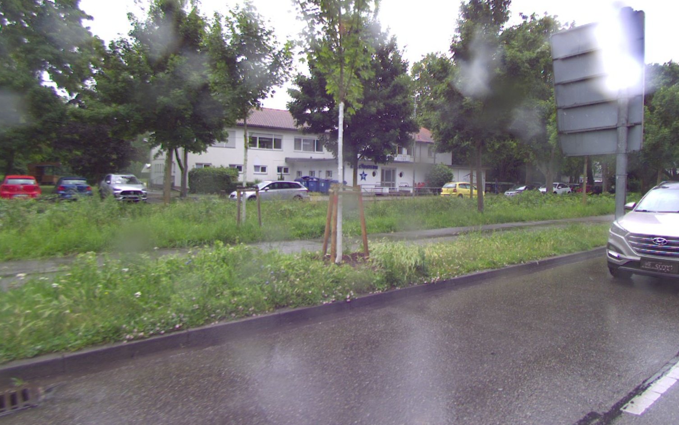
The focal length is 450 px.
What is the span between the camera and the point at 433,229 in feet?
45.4

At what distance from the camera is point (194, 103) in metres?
19.3

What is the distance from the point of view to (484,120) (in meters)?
16.2

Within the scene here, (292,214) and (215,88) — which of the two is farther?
(292,214)

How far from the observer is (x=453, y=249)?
7805 millimetres

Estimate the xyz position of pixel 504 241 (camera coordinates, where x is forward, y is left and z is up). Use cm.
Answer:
(984, -368, -62)

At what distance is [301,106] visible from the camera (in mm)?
22071

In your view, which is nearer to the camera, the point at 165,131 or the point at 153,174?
the point at 165,131

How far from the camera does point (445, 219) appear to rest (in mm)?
15562

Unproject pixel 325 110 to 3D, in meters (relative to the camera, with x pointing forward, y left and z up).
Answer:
(22.19, 0.69, 4.93)

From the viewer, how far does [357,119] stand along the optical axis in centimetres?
2199

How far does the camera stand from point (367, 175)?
40.0 m

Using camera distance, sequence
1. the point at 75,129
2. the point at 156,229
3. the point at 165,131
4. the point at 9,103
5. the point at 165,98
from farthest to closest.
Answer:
the point at 9,103, the point at 75,129, the point at 165,131, the point at 165,98, the point at 156,229

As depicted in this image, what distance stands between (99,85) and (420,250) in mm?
15464

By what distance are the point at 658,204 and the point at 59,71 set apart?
43204 mm

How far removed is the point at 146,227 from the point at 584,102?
14.1 meters

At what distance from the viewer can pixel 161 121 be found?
18097mm

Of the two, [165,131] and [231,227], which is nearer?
[231,227]

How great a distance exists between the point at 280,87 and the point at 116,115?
8035 mm

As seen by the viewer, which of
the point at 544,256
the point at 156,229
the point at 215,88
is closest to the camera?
the point at 544,256

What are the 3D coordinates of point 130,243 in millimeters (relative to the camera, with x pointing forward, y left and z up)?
(9476, 4285, -606)

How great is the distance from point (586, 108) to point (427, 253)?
36.5 feet

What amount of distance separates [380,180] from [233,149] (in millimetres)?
14104
